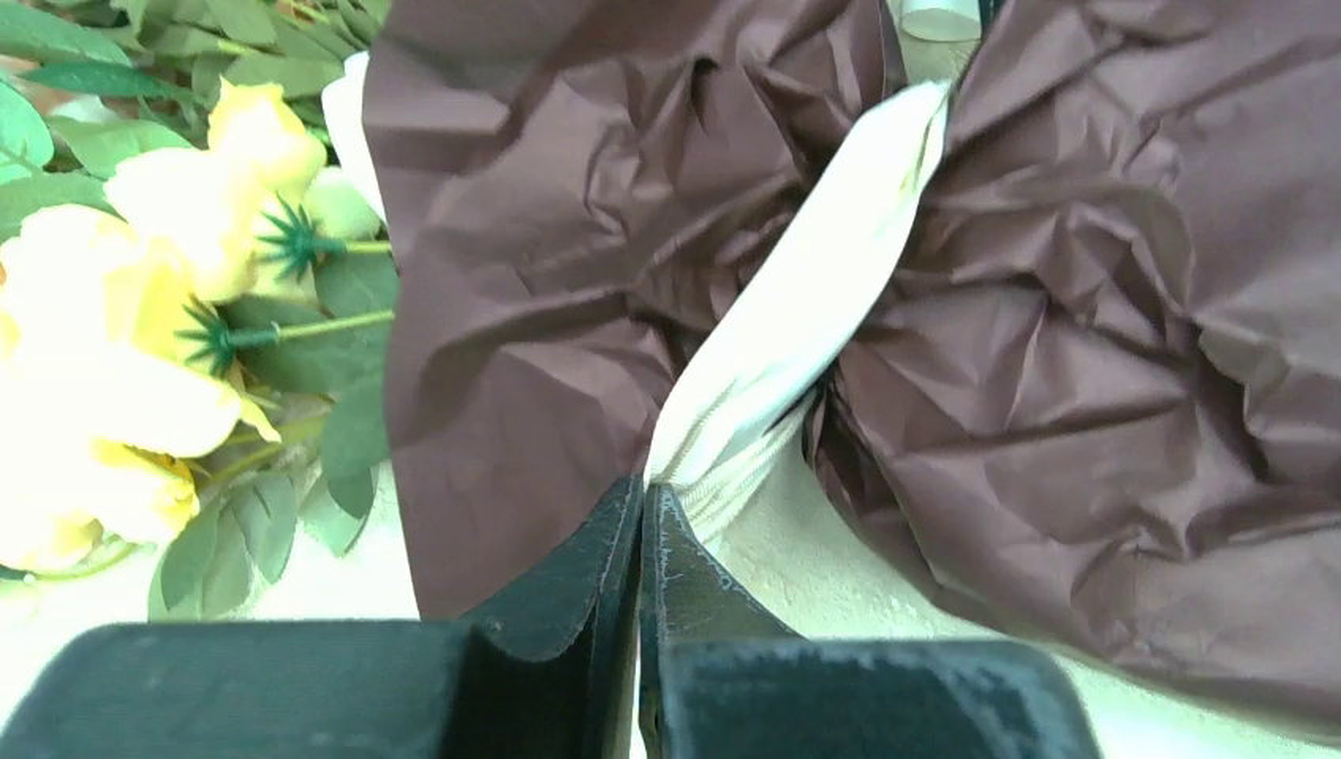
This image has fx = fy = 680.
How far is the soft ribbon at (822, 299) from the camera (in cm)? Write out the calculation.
Real span ~ 2.4 cm
Edges: (765, 260), (859, 325)
Span in the image = sqrt((859 - 765)**2 + (325 - 260)**2) = 114 px
Depth = focal length * real span / span in the image = 680 * 2.4 / 114 = 14.3 cm
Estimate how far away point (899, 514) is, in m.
0.151
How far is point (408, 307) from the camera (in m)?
0.153
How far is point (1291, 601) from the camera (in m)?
0.123
